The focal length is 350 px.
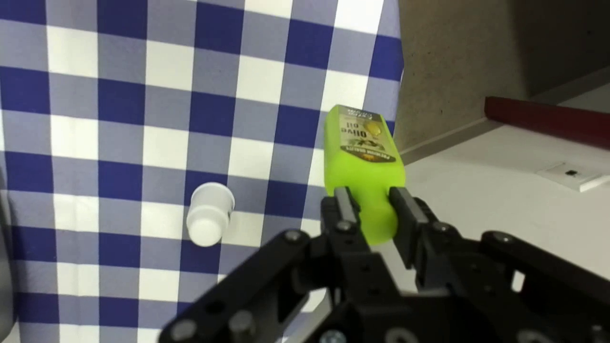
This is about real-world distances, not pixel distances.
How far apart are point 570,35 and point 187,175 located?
4.276 ft

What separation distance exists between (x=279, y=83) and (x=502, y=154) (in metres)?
0.830

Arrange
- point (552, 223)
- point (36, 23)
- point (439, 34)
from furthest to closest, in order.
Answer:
1. point (439, 34)
2. point (552, 223)
3. point (36, 23)

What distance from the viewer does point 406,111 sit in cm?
114.1

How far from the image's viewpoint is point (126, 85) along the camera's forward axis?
1.102 feet

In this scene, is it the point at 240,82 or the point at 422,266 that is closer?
the point at 422,266

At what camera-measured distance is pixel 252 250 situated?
1.308 feet

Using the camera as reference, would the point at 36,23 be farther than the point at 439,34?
No

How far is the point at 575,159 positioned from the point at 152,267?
36.24 inches

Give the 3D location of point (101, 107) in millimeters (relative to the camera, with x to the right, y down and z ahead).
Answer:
(-197, -63, 340)

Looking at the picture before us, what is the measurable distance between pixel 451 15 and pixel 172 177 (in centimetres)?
102.9

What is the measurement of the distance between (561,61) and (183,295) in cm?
131.8

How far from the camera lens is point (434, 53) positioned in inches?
42.98

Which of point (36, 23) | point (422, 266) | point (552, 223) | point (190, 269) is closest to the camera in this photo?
point (422, 266)

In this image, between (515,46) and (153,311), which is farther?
(515,46)

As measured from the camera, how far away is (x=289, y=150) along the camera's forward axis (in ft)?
1.208

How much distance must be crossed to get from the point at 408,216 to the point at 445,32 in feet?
3.636

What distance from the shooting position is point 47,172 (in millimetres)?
353

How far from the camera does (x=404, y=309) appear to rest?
0.081 m

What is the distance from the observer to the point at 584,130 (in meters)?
0.840

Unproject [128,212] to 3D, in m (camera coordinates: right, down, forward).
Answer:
(-0.188, 0.043, 0.373)

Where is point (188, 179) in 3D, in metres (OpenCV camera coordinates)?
(-0.122, 0.007, 0.368)

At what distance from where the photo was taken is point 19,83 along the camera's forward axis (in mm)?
327
